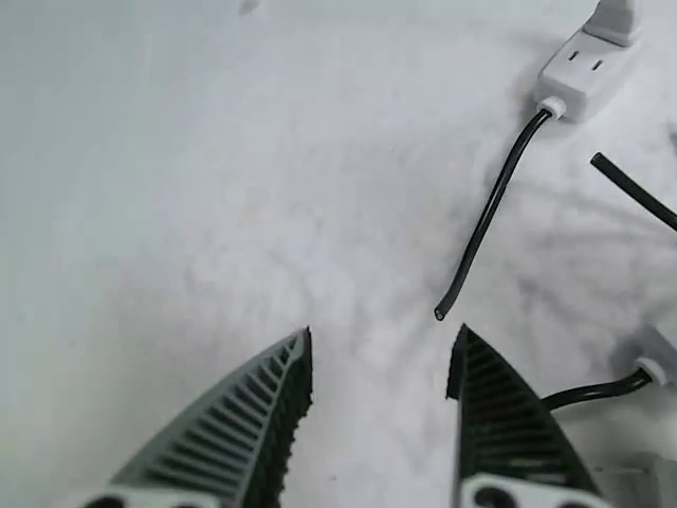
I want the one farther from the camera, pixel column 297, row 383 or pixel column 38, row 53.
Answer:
pixel column 38, row 53
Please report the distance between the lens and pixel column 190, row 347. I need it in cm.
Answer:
19.4
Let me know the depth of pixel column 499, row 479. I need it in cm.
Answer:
7.6
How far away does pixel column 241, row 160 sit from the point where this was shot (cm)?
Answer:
22.8
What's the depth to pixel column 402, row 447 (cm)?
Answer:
16.7
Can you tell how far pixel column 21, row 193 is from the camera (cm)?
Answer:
24.4
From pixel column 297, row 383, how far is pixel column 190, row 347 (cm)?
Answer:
9.9
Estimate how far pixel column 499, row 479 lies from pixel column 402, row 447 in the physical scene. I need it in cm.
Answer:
9.6
